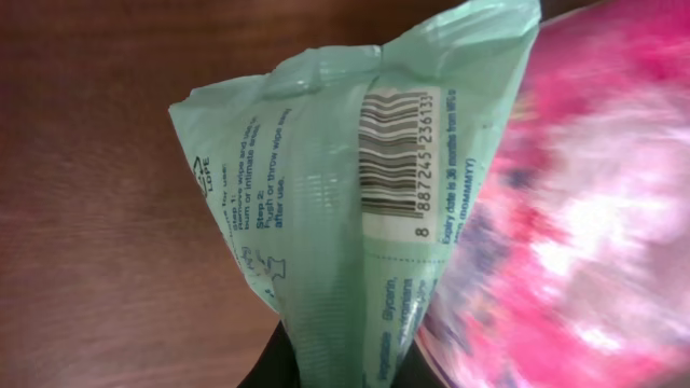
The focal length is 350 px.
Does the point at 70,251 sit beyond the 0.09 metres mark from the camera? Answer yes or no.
Yes
